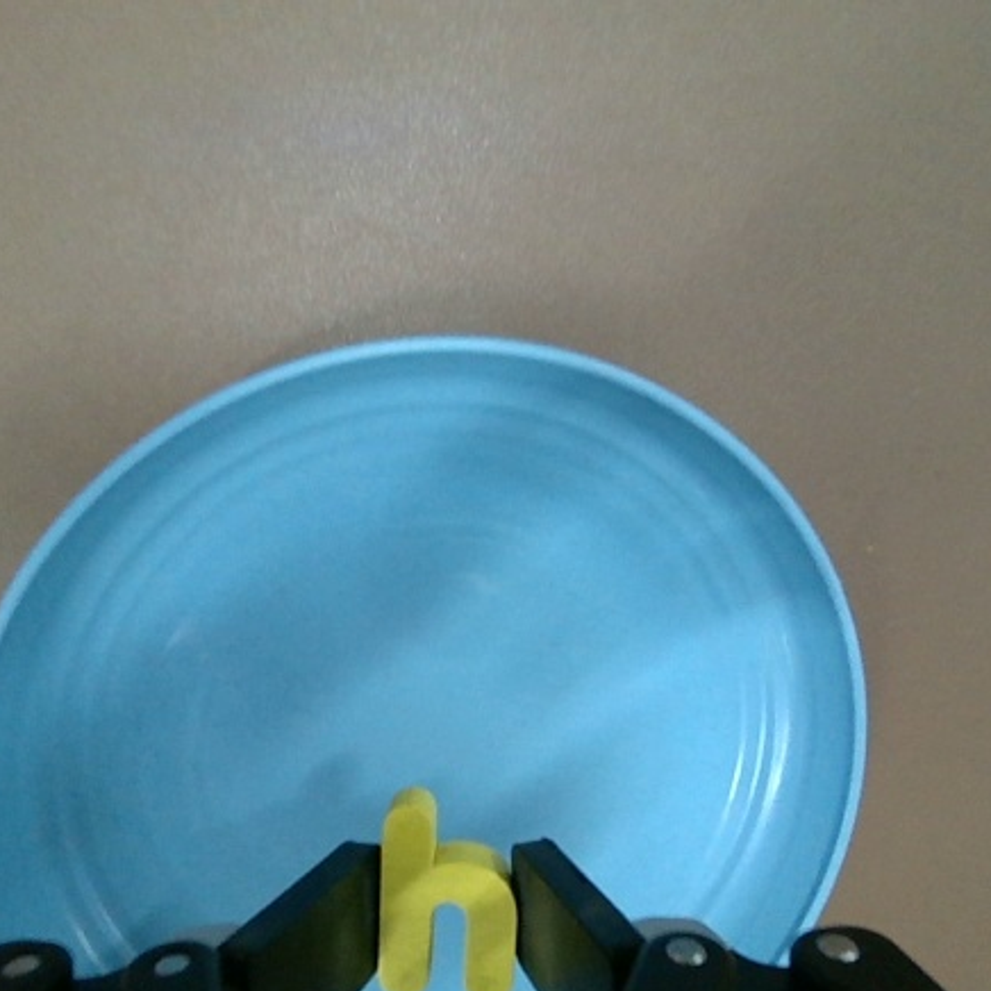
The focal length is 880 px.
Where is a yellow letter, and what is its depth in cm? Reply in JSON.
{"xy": [460, 873], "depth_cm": 14.1}
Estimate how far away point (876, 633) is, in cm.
23.0
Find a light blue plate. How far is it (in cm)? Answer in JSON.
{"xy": [480, 569], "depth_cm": 20.0}
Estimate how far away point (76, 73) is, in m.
0.168
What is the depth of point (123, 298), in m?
0.178
